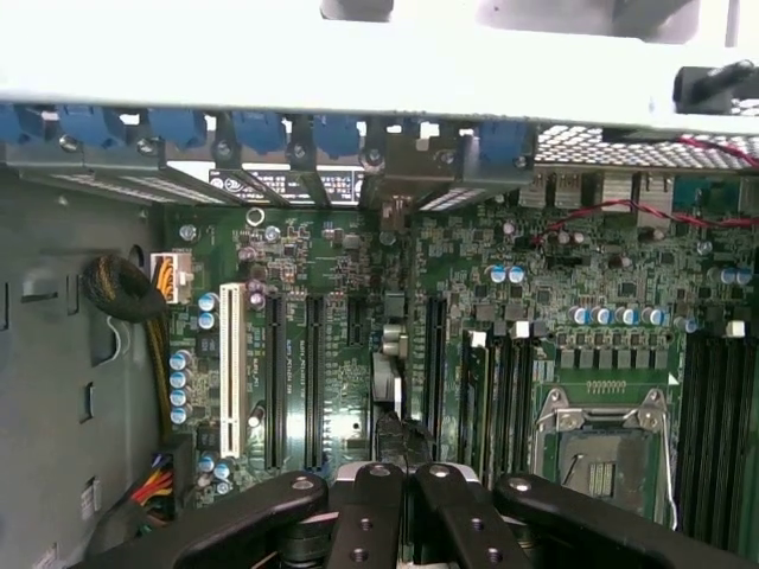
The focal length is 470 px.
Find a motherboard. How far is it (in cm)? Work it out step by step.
Location: (534, 331)
Edges: (172, 369), (691, 350)
Size in the image = √((691 - 172)² + (369 - 350)²) = 519 px
Physical size ≈ 27.4 cm
Distance = focal length × physical size / size in the image = 470 × 27.4 / 519 = 24.8 cm
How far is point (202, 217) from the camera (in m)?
0.232
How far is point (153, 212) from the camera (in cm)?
22.8
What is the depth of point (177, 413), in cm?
23.1
